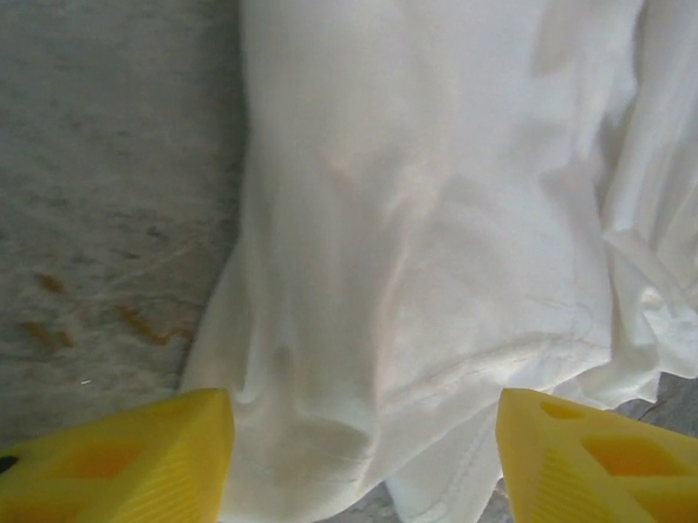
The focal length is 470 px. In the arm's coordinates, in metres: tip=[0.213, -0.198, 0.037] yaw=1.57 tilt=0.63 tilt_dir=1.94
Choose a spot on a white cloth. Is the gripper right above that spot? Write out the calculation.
White cloth: pixel (484, 207)
Going straight down, the gripper lands at: (344, 397)
Offset right in the picture ~ 0.053 m
Offset up in the picture ~ 0.035 m
Picture right, in the arm's axes = (cos(yaw), sin(yaw)) = (cos(1.57), sin(1.57)) = (0.001, 1.000)
Picture up, in the arm's axes = (-sin(yaw), cos(yaw)) = (-1.000, 0.001)
Move = offset right * picture right + offset up * picture up = 0.053 * (0.001, 1.000) + 0.035 * (-1.000, 0.001) = (-0.035, 0.053) m
New position = tip + move = (0.213, -0.198) + (-0.035, 0.053) = (0.178, -0.145) m
Distance to move = sqrt((-0.035)**2 + 0.053**2) = 0.064 m
Lined up (within 0.02 m)? 0.064 >= 0.02, so no
